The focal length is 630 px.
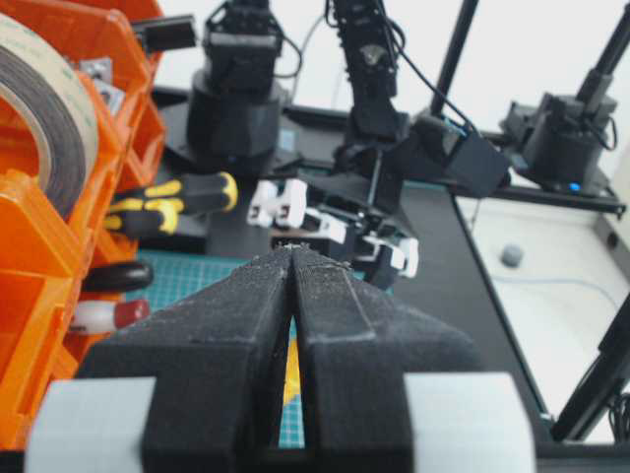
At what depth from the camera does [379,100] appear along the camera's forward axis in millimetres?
503

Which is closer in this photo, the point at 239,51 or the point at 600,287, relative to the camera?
the point at 239,51

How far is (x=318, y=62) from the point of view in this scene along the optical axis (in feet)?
6.330

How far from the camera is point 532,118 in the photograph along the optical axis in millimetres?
987

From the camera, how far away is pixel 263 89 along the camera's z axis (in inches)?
30.64

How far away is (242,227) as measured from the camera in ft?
2.370

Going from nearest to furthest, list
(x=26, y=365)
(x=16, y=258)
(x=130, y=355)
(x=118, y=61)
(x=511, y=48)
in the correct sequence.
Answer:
(x=130, y=355)
(x=26, y=365)
(x=16, y=258)
(x=118, y=61)
(x=511, y=48)

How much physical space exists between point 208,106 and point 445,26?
135.0 centimetres

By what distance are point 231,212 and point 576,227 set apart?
6.178ft

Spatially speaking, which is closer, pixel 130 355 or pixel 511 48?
pixel 130 355

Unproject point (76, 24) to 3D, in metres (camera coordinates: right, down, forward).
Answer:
(-0.148, -0.136, 0.405)

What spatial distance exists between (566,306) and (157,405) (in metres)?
2.011

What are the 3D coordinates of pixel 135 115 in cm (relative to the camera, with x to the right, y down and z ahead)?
(-11.0, -7.6, 40.8)

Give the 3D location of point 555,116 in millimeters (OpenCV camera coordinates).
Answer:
(354, -163, 878)

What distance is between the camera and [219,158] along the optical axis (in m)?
0.799

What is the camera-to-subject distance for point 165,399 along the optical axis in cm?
6.8

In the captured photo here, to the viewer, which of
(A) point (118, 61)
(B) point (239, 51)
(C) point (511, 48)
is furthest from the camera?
(C) point (511, 48)

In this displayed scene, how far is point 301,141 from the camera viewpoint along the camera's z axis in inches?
36.16

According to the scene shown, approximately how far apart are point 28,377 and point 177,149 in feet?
1.965

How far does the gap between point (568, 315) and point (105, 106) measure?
1.790 m

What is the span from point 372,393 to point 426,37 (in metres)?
2.002

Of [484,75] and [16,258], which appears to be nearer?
[16,258]

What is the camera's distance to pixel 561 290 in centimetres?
195.6
